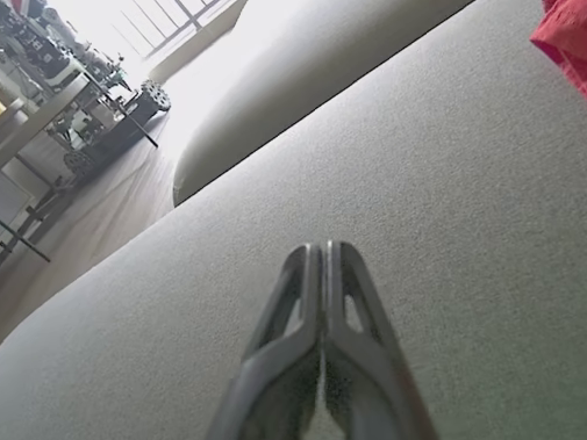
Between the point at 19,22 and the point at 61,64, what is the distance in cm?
28.8

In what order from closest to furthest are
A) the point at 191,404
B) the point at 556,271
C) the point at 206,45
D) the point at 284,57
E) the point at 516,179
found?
the point at 556,271
the point at 516,179
the point at 191,404
the point at 284,57
the point at 206,45

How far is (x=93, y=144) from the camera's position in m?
3.25

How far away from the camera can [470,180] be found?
0.28m

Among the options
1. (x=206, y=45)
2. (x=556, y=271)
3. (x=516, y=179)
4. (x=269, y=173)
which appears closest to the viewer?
(x=556, y=271)

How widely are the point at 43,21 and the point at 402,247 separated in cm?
328.9

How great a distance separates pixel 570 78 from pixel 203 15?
163.81 inches

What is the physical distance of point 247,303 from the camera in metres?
0.34

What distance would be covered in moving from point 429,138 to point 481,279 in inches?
4.59

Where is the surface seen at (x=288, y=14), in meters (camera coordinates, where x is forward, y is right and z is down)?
(0.951, -0.007, -0.344)

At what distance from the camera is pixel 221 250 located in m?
0.42

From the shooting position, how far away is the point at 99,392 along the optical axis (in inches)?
15.70

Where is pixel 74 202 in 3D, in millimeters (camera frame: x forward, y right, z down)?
(3102, -1145, -92)

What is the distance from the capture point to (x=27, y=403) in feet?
1.56

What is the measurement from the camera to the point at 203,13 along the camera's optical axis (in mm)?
4115

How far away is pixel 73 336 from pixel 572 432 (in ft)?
1.39

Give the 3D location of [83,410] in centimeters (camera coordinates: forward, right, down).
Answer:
(40.0, -13.8, 12.5)

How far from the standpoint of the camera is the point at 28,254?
3020 mm

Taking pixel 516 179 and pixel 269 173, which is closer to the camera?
pixel 516 179

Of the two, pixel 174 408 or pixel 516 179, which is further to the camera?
pixel 174 408

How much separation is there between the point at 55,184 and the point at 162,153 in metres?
1.07

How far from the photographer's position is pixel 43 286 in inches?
95.04
